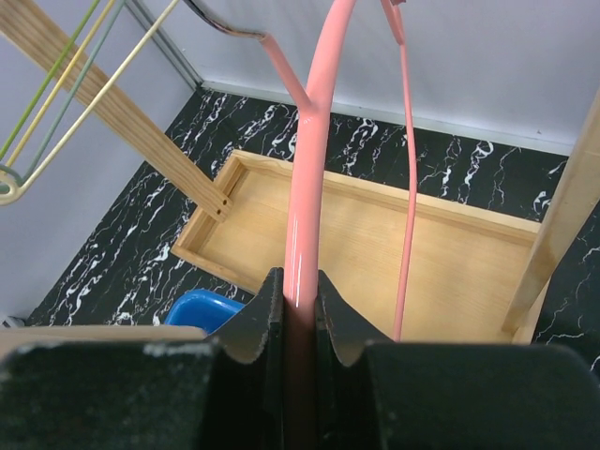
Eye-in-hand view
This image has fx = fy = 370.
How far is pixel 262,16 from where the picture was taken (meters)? Depth: 0.659 m.
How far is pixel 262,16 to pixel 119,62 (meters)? Around 0.391 m, point to point.
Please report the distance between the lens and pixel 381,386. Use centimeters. 3.5 cm.
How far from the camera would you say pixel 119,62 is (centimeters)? I'd estimate 83.5 cm.
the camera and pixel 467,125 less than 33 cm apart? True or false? false
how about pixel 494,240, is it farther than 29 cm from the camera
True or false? true
